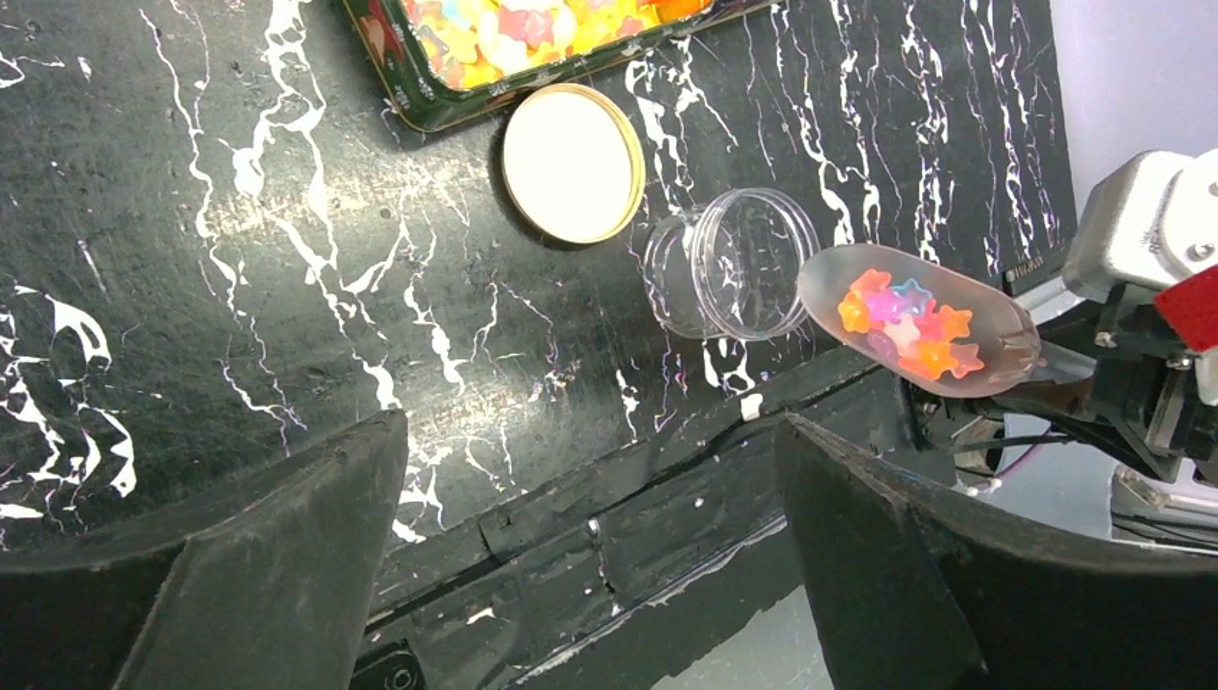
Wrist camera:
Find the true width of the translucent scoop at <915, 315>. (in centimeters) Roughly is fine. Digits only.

6

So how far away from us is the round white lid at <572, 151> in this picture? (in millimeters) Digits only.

340

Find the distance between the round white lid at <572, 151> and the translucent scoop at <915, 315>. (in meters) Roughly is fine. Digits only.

0.20

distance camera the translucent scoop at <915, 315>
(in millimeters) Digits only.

305

